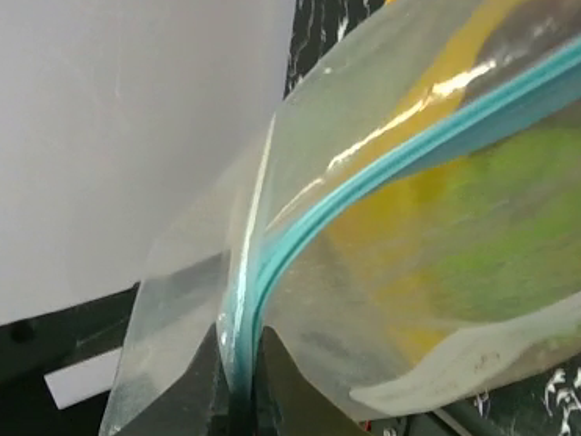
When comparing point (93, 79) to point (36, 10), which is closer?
point (36, 10)

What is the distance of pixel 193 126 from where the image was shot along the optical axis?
838mm

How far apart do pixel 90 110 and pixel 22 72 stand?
0.296ft

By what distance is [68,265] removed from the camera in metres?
0.830

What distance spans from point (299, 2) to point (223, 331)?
2.385ft

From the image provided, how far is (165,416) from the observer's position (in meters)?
0.085

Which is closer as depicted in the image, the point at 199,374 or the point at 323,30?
the point at 199,374

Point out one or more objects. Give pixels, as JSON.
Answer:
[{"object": "teal zip strip", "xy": [450, 126]}]

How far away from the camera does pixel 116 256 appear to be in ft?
2.822

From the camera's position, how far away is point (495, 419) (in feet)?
1.805

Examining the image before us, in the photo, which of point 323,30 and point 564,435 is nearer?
point 564,435

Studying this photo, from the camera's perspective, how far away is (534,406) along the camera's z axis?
51.3 cm

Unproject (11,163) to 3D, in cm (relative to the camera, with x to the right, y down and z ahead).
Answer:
(-34.7, -6.7, 74.6)

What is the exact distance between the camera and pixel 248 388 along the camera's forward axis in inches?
3.91

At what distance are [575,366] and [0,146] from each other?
659 mm

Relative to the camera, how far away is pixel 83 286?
33.58 inches

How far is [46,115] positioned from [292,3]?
1.165ft

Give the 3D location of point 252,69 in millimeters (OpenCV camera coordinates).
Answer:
(-52, -201, 848)
